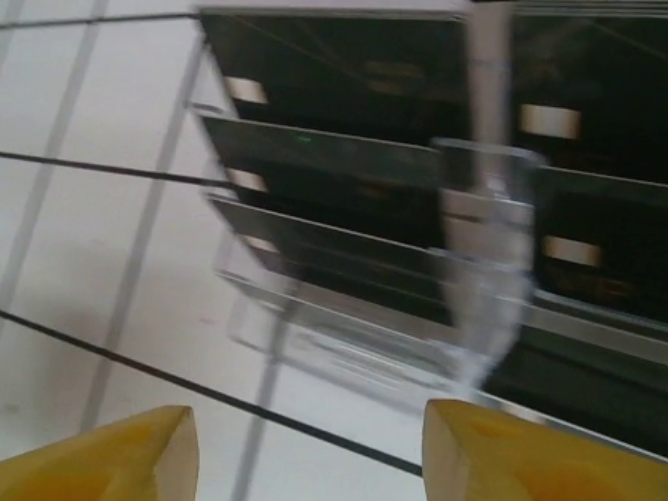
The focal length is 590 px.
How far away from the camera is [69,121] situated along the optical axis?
365 millimetres

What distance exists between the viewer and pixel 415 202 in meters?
0.172

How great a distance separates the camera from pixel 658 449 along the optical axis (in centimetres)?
19.2

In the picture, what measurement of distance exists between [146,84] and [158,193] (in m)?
0.073

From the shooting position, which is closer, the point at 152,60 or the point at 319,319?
the point at 319,319

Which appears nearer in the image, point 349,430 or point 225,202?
point 225,202

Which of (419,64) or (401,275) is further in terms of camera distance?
(401,275)

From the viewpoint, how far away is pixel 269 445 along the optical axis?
0.849ft

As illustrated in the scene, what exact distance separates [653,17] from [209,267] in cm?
22.2

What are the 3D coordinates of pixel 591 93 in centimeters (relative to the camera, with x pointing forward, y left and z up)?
(13.4, -5.8, 3.6)

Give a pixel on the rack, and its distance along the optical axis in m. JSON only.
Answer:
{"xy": [474, 285], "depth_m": 0.189}

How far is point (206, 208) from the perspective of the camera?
0.301 m

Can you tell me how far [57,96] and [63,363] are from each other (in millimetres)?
178

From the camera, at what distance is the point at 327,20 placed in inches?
5.98

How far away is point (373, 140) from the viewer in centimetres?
16.3

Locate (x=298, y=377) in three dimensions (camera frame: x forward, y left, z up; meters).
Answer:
(0.260, 0.016, -0.055)

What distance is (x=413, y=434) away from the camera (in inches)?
9.22

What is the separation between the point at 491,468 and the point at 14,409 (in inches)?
13.21
